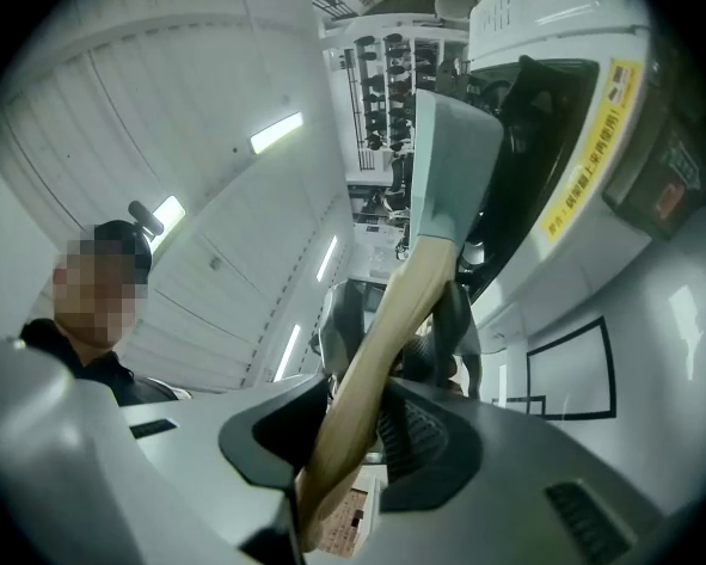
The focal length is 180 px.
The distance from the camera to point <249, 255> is 2.33 meters.
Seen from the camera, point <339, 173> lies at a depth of 4.57 meters.
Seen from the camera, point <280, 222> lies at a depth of 2.84 meters.
